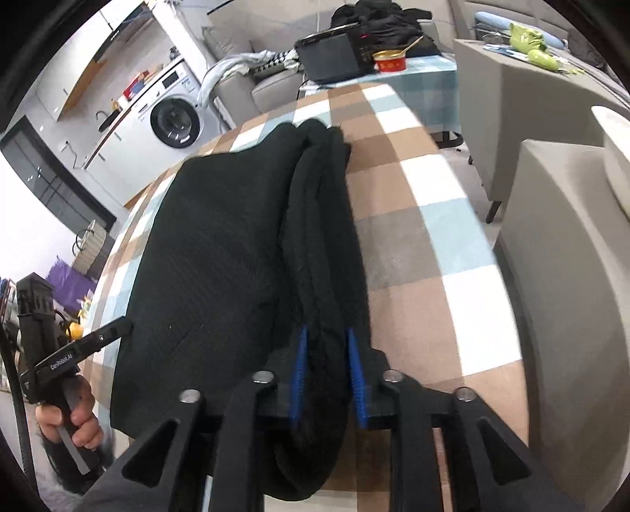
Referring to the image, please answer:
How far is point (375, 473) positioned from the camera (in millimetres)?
99

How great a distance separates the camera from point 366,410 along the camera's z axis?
0.07 meters

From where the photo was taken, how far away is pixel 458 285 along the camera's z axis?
0.14m

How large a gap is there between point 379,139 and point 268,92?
1534 mm

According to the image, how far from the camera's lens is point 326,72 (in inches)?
26.54

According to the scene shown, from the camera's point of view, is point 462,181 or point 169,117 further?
point 169,117

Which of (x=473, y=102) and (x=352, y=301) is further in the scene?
(x=473, y=102)

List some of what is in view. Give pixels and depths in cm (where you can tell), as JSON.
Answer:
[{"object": "red bowl", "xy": [390, 61]}, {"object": "thick doubled ridge", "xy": [323, 236]}, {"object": "washing machine", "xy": [175, 120], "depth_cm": 153.6}, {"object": "garment", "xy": [221, 252]}, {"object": "black box", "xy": [335, 55]}]

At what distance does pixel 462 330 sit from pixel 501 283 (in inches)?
1.75

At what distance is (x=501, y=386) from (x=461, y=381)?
0.03 m

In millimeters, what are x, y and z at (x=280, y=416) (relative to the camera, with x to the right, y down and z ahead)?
(-14, 45, 64)

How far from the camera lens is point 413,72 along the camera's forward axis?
58.0 cm

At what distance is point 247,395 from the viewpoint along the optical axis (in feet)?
0.22

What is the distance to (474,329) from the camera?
124 mm

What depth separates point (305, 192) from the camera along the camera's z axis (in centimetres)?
18.2

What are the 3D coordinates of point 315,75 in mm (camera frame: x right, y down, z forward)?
(-40, -756, 705)

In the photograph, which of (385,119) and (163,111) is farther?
(163,111)
